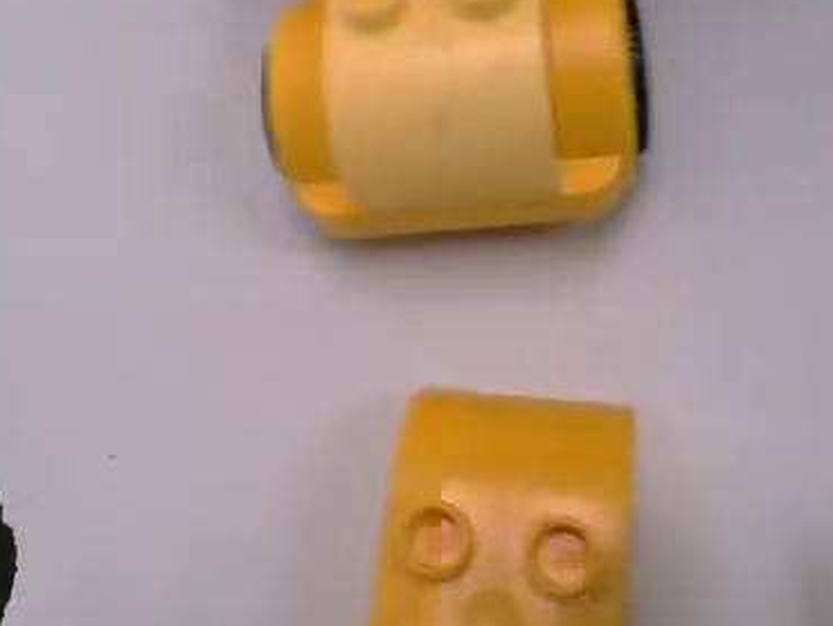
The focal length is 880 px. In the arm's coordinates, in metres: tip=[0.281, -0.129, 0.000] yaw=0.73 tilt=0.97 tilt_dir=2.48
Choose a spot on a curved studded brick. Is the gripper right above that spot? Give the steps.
Curved studded brick: at (494, 595)
Spot straight below the gripper: (462, 548)
Offset right in the picture ≈ 0.004 m
Offset up in the picture ≈ -0.005 m
Picture right, in the arm's axes = (cos(yaw), sin(yaw)) = (cos(0.73), sin(0.73)) = (0.745, 0.667)
Picture up, in the arm's axes = (-sin(yaw), cos(yaw)) = (-0.667, 0.745)
Move = offset right × picture right + offset up × picture up = 0.004 × (0.745, 0.667) + (-0.005) × (-0.667, 0.745) = (0.006, -0.001) m
Target = tip + move = (0.281, -0.129) + (0.006, -0.001) = (0.287, -0.130) m
Length of the move = √(0.006² + (-0.001)²) = 0.006 m
Lined up (within 0.02 m)? 0.006 < 0.02, so yes
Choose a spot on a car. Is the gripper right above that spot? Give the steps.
Car: at (440, 25)
Spot straight below the gripper: (462, 548)
Offset right in the picture ≈ 0.003 m
Offset up in the picture ≈ 0.067 m
Picture right, in the arm's axes = (cos(yaw), sin(yaw)) = (cos(0.73), sin(0.73)) = (0.745, 0.667)
Picture up, in the arm's axes = (-sin(yaw), cos(yaw)) = (-0.667, 0.745)
Move = offset right × picture right + offset up × picture up = 0.003 × (0.745, 0.667) + 0.067 × (-0.667, 0.745) = (-0.042, 0.052) m
Target = tip + move = (0.281, -0.129) + (-0.042, 0.052) = (0.239, -0.077) m
Length of the move = √((-0.042)² + 0.052²) = 0.067 m
Lined up (within 0.02 m)? 0.067 ≥ 0.02, so no
